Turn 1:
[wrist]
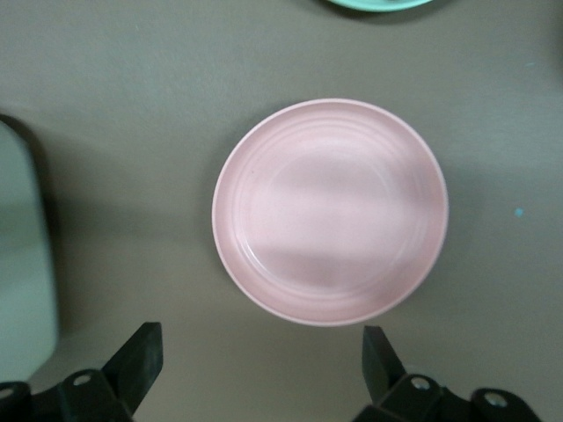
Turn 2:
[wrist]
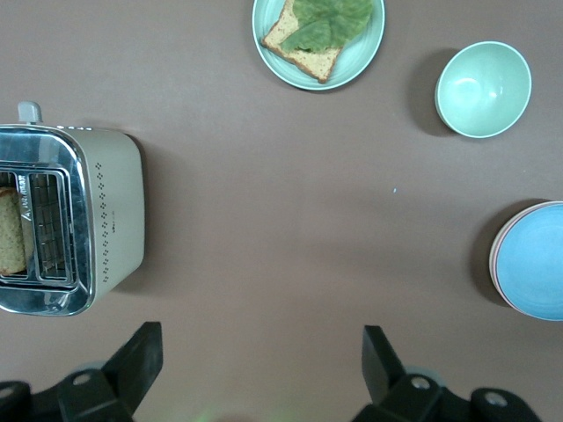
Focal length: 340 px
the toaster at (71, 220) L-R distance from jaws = Left 26.2cm.
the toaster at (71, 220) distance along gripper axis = 27.0cm.
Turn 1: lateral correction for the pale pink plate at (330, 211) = Right.
